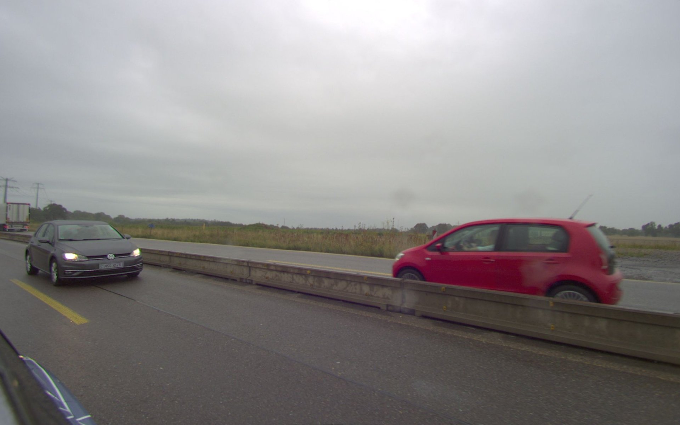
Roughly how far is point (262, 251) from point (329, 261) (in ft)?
17.9

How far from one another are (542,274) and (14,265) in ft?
50.6

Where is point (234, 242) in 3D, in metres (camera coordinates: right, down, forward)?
(-6.49, 1.92, 22.78)

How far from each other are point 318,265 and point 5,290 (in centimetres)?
757

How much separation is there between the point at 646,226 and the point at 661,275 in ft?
1.87

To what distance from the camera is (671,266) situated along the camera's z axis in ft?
13.4

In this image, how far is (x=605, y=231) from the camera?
4.67 metres

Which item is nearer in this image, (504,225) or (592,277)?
(592,277)

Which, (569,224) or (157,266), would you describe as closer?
(569,224)

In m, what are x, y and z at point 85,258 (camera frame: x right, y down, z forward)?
(-6.21, 1.15, 8.81)

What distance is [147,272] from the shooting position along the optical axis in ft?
32.5

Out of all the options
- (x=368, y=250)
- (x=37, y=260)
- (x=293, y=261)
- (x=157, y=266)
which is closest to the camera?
(x=37, y=260)

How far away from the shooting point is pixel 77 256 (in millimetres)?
8732

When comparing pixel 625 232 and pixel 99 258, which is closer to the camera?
pixel 625 232

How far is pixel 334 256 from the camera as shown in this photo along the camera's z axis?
14383 mm

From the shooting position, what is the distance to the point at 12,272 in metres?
10.2

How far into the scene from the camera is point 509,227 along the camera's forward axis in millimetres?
5349

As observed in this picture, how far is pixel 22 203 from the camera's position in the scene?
163 feet

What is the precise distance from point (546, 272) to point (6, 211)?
214 ft

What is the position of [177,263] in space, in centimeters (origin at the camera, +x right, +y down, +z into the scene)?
(-446, 144, 1004)

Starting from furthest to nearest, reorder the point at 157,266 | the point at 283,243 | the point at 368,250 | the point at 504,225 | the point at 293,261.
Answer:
the point at 283,243 → the point at 368,250 → the point at 293,261 → the point at 157,266 → the point at 504,225

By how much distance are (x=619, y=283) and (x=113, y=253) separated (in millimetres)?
10652

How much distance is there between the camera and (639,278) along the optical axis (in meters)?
4.26
